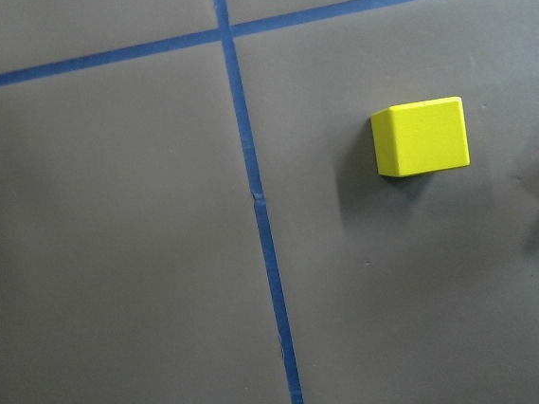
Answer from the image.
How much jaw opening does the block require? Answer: About 6.6 centimetres
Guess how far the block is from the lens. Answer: About 30.7 centimetres
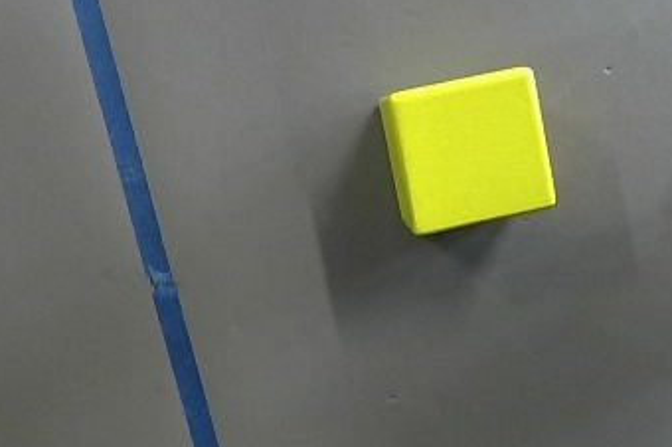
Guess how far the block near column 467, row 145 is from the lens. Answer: About 30.9 centimetres
